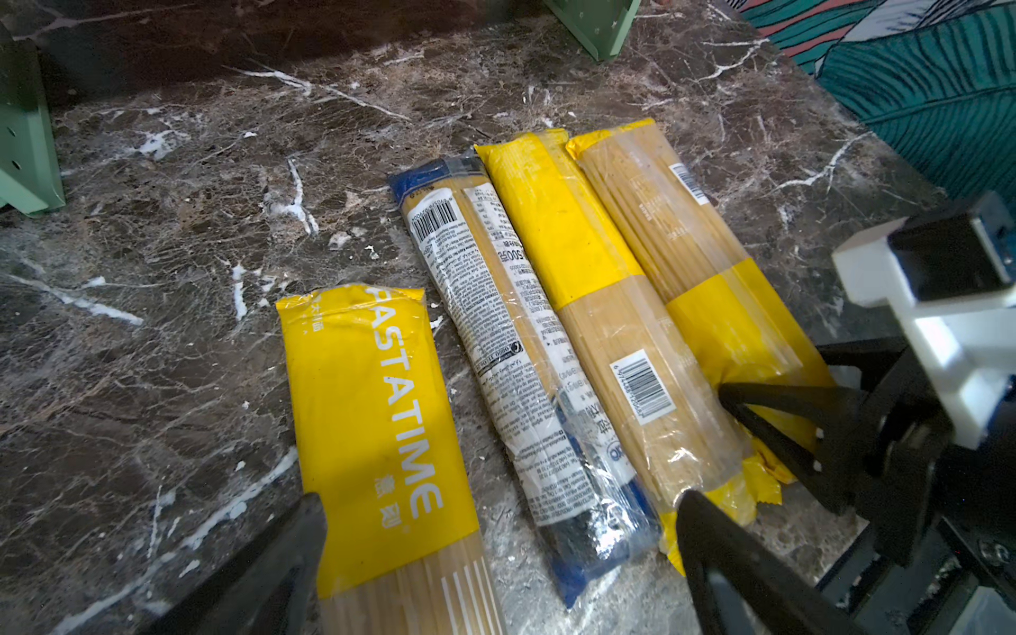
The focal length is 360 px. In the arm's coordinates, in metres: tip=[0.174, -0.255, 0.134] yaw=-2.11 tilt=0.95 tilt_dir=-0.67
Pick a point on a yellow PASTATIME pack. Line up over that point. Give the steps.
Yellow PASTATIME pack: pixel (382, 466)
Spot straight below the gripper: (461, 509)
Offset right in the picture ≈ -0.040 m
Offset up in the picture ≈ 0.019 m
Picture right, in the arm's axes = (cos(yaw), sin(yaw)) = (cos(-2.11), sin(-2.11)) = (-0.513, -0.858)
Picture up, in the arm's axes = (-sin(yaw), cos(yaw)) = (0.858, -0.513)
Move = offset right · picture right + offset up · picture up = -0.040 · (-0.513, -0.858) + 0.019 · (0.858, -0.513) = (0.037, 0.025) m
Target = tip + move = (0.174, -0.255) + (0.037, 0.025) = (0.211, -0.230) m
Length of the move = √(0.037² + 0.025²) = 0.045 m
Lined up to begin with (within 0.02 m)? 0.045 ≥ 0.02, so no
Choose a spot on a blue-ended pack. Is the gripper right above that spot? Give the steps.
Blue-ended pack: pixel (590, 510)
Spot straight below the gripper: (461, 509)
Offset right in the picture ≈ 0.065 m
Offset up in the picture ≈ -0.001 m
Picture right, in the arm's axes = (cos(yaw), sin(yaw)) = (cos(-2.11), sin(-2.11)) = (-0.513, -0.858)
Picture up, in the arm's axes = (-sin(yaw), cos(yaw)) = (0.858, -0.513)
Move = offset right · picture right + offset up · picture up = 0.065 · (-0.513, -0.858) + (-0.001) · (0.858, -0.513) = (-0.034, -0.055) m
Target = tip + move = (0.174, -0.255) + (-0.034, -0.055) = (0.140, -0.310) m
Length of the move = √((-0.034)² + (-0.055)²) = 0.065 m
Lined up (within 0.02 m)? 0.065 ≥ 0.02, so no
